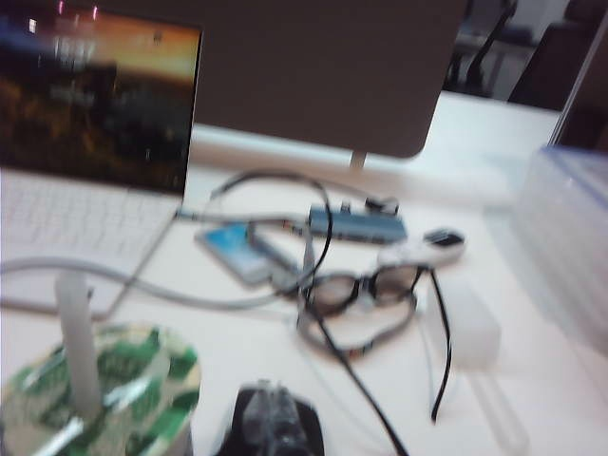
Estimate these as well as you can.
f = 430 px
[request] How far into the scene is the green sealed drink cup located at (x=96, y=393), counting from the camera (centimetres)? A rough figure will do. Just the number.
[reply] 18
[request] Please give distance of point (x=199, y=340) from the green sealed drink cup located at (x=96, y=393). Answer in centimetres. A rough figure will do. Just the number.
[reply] 18
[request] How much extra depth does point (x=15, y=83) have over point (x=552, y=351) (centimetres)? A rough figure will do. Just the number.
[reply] 11
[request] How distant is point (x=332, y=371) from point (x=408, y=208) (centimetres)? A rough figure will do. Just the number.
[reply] 34
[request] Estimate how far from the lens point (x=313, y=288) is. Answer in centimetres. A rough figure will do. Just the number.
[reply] 41
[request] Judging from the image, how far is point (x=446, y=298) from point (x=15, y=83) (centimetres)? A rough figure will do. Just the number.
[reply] 55
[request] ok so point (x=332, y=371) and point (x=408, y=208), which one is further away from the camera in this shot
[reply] point (x=408, y=208)
